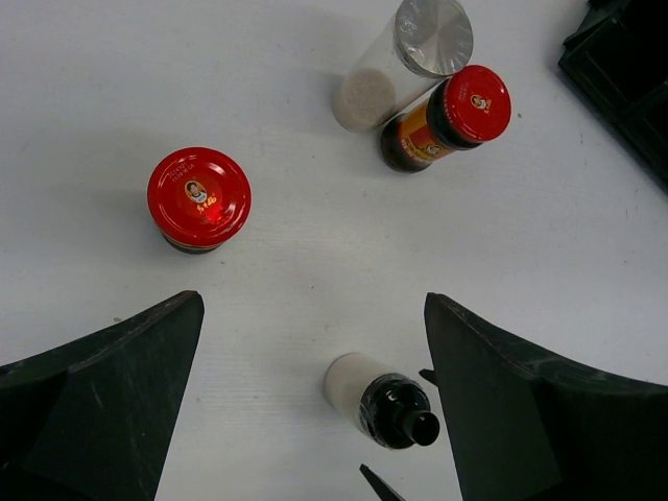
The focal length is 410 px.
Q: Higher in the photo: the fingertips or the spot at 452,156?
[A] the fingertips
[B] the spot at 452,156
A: B
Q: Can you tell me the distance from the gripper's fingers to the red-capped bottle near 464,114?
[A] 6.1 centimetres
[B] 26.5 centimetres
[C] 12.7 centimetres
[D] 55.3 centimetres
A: B
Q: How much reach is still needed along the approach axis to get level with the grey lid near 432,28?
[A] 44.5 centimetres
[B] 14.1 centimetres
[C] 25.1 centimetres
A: C
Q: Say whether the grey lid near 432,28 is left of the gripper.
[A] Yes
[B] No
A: B
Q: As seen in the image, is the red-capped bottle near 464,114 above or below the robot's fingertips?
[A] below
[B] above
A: B
